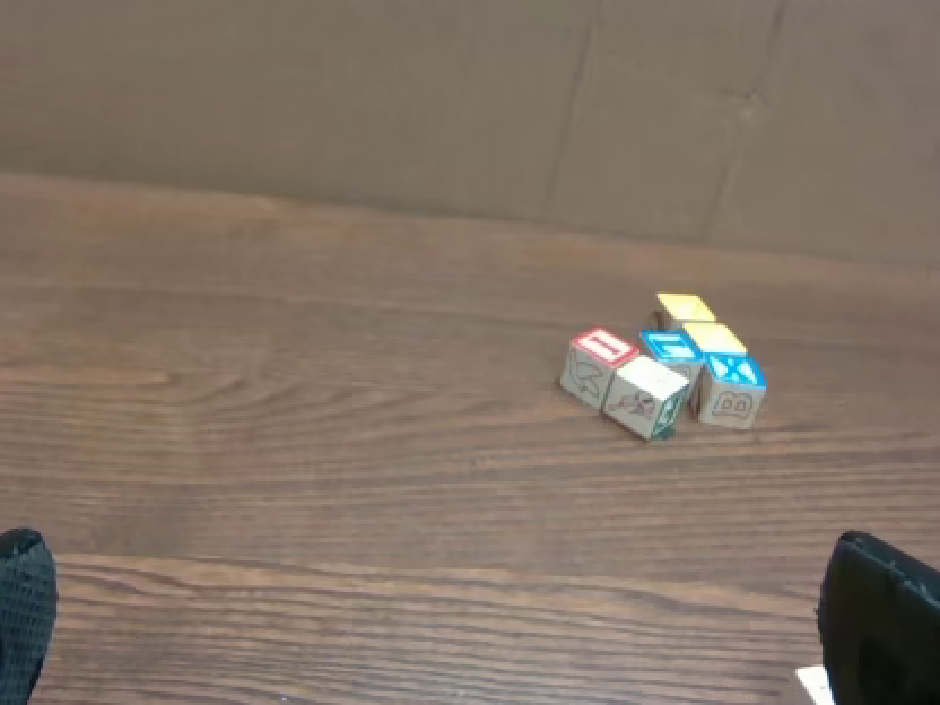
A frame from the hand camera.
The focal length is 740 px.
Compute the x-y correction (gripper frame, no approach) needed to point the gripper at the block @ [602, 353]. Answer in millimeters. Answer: Move 96 millimeters right and 126 millimeters down.
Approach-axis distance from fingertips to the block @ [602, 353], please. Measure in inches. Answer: 11.2 inches from the fingertips.
